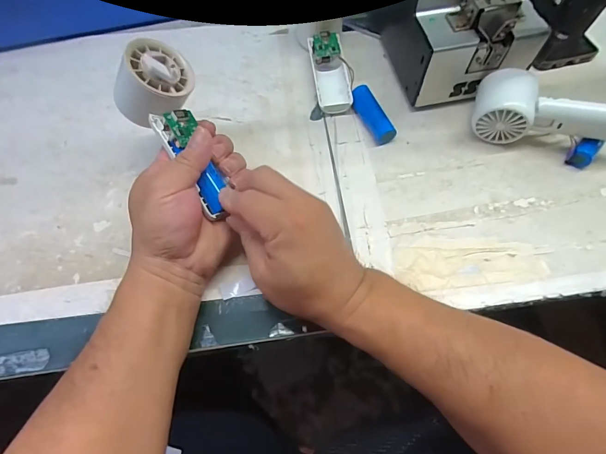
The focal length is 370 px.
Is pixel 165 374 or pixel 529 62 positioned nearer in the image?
pixel 165 374

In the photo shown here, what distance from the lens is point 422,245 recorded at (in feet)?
1.130

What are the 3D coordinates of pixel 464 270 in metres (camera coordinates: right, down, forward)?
(0.147, 0.040, 0.333)

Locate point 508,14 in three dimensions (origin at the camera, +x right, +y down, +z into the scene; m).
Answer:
(0.195, -0.201, 0.347)

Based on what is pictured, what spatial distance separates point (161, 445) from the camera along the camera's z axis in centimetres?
26.1

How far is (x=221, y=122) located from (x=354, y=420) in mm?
788

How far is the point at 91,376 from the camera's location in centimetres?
24.3

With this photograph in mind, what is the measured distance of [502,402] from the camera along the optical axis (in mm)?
227

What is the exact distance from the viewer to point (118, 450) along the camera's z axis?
23.2cm

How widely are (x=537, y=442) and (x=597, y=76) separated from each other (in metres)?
0.434

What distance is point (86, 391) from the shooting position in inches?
9.35

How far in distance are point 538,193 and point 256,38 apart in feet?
1.258

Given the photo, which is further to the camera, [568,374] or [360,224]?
[360,224]

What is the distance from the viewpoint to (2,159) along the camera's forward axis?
397 millimetres

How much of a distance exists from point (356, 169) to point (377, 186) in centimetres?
2.9

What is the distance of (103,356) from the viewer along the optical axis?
0.249 metres

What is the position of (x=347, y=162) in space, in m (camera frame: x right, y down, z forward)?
(0.048, -0.069, 0.390)

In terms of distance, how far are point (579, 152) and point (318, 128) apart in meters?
0.267

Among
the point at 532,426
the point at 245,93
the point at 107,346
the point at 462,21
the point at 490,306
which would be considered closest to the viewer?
the point at 532,426

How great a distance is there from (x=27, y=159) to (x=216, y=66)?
0.236m

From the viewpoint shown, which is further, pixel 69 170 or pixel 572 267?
pixel 69 170

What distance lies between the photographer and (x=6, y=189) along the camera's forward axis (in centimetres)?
38.1

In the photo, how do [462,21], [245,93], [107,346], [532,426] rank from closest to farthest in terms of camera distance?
[532,426], [107,346], [462,21], [245,93]
